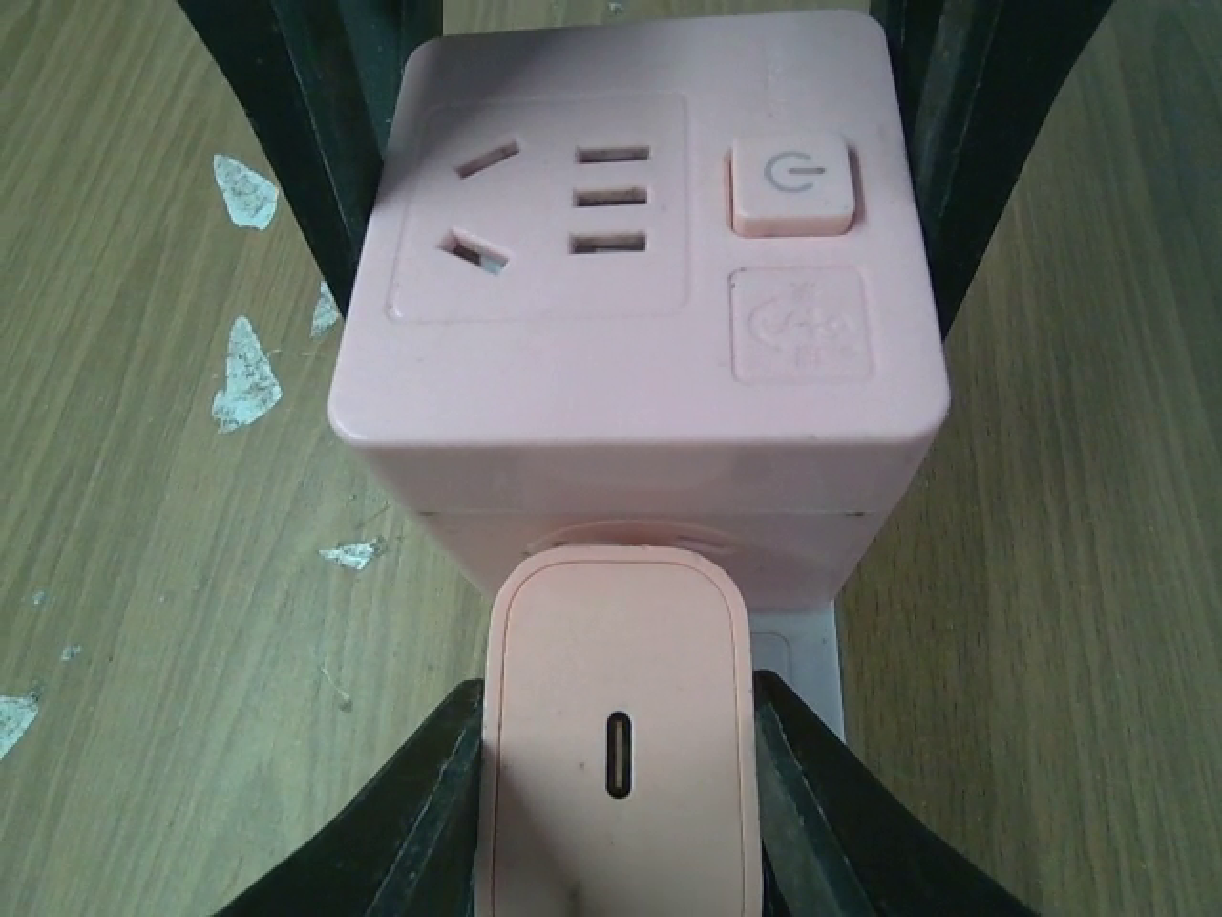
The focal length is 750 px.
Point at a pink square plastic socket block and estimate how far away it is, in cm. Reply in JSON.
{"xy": [642, 323], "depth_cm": 7.2}
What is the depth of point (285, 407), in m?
0.185
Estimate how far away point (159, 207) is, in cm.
22.0
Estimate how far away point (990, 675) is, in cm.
14.1
